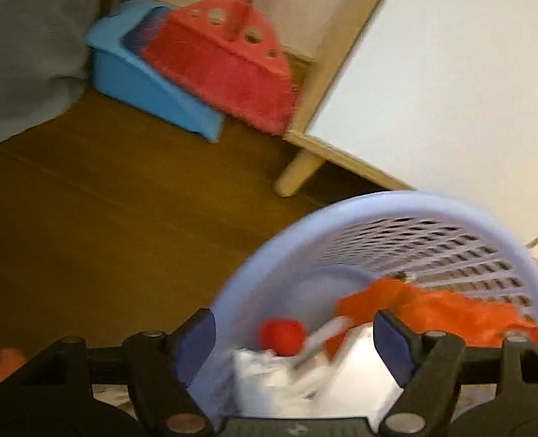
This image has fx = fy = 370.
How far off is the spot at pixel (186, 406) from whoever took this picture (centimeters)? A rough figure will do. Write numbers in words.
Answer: Seven centimetres
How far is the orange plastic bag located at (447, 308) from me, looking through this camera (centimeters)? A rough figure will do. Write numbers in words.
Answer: Twenty-four centimetres
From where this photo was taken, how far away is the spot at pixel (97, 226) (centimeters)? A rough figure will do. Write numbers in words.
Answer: Forty-one centimetres
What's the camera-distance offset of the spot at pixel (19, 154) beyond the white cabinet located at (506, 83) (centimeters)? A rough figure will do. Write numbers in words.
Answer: Ten centimetres
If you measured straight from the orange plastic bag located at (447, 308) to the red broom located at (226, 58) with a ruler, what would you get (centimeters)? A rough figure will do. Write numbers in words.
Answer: Forty-nine centimetres
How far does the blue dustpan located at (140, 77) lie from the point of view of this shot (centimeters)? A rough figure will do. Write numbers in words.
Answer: Fifty centimetres
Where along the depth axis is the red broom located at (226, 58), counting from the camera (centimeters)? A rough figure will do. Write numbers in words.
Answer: Fifty-five centimetres
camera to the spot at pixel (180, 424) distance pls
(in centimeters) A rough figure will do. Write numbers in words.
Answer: Six centimetres
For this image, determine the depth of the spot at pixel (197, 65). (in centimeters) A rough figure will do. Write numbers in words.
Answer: Fifty-seven centimetres
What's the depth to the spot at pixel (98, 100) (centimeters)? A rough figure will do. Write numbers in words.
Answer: Fifty-three centimetres
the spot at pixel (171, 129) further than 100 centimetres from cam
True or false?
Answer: False
